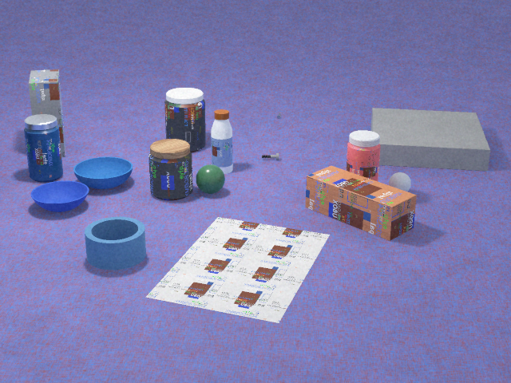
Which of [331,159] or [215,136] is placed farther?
[331,159]

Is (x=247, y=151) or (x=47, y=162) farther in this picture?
(x=247, y=151)

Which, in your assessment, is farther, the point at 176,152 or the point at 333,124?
the point at 333,124

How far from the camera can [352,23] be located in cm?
301.5

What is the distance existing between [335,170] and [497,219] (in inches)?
12.08

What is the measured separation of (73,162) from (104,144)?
0.389ft

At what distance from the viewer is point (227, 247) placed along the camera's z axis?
1.357 m

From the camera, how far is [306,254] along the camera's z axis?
133.6 centimetres

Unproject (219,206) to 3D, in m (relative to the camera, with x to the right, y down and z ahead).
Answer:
(-0.067, 0.028, 1.510)

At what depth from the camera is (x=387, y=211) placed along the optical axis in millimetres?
1368

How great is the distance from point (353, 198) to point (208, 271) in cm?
30.4

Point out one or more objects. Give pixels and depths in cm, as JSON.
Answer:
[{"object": "bottle", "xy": [222, 141], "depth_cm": 162.6}]

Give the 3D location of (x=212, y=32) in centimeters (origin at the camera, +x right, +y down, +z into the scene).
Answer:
(-15.2, -56.7, 286.1)

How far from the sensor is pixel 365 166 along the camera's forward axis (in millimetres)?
1503

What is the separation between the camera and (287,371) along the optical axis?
3.424 feet

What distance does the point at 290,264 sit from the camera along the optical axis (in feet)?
4.282

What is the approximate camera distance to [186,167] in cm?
151.5

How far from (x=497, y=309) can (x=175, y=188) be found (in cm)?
63.4
